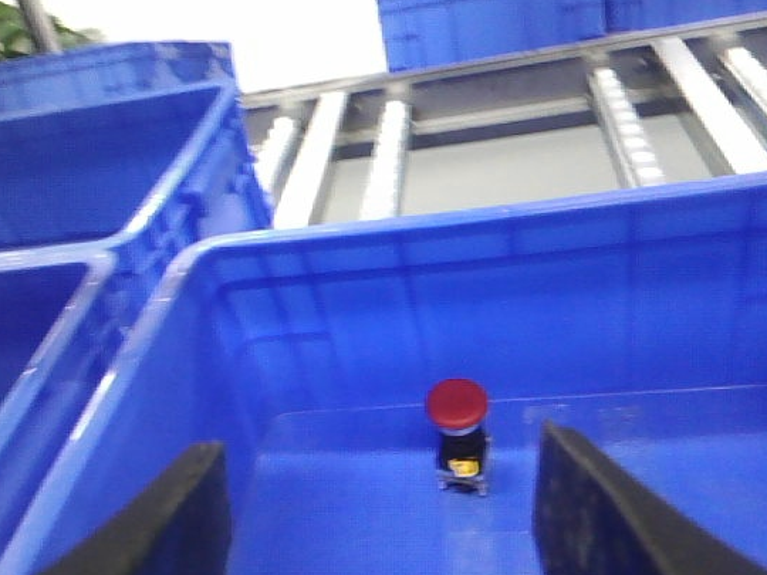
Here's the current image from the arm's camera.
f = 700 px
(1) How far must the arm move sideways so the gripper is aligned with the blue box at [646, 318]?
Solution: 176mm to the right.
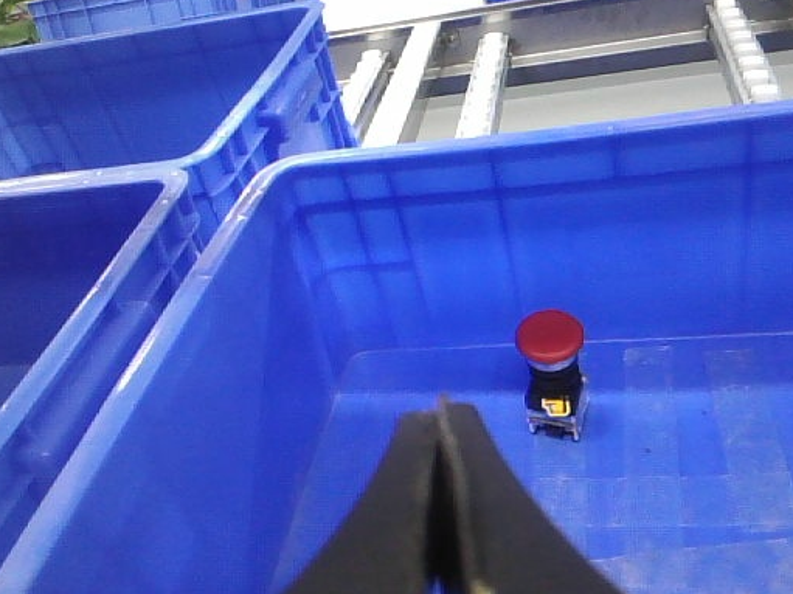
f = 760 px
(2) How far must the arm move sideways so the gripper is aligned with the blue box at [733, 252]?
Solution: 179mm to the right.
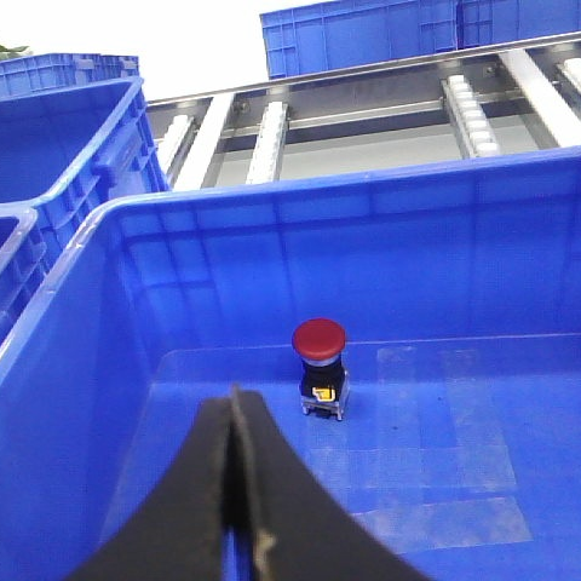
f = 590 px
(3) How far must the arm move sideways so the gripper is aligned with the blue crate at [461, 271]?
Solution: 179mm to the right.
